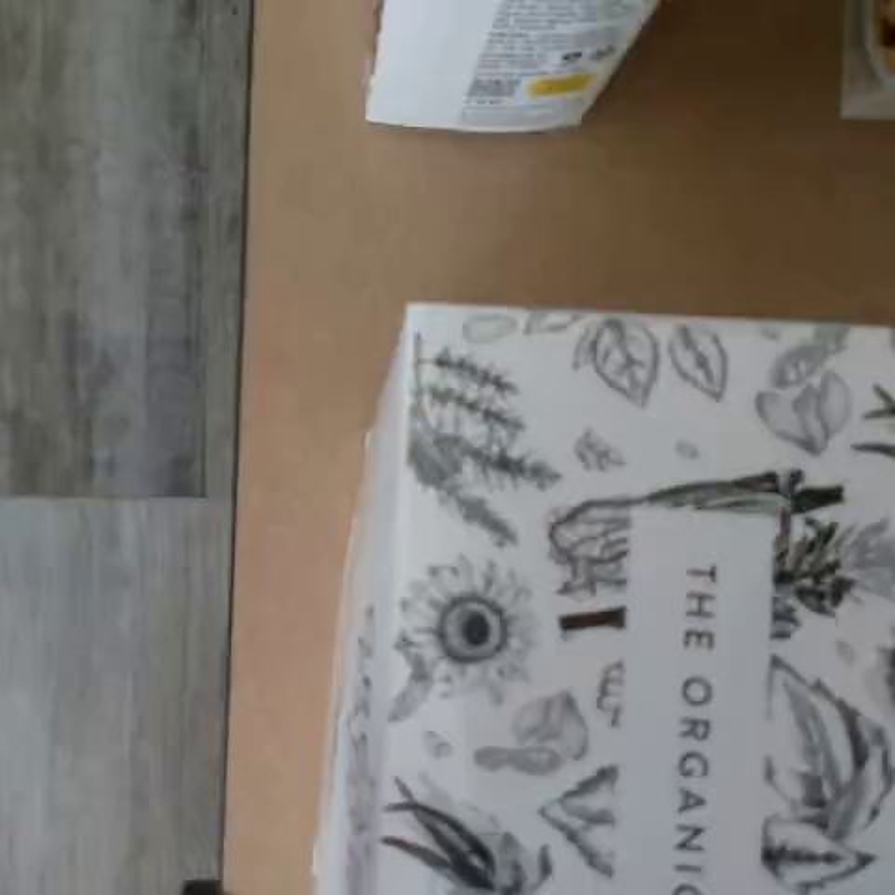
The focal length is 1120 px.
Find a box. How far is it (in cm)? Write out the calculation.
Pixel: (498, 66)
Edges: (373, 66), (616, 66)
Apparent size = 616 - 373 = 243 px
Physical size: about 5.7 cm
Distance from the camera = focal length * physical size / apparent size = 1120 * 5.7 / 243 = 26.3 cm
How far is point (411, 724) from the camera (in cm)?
11.9
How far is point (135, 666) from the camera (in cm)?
37.4
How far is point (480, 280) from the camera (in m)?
0.30
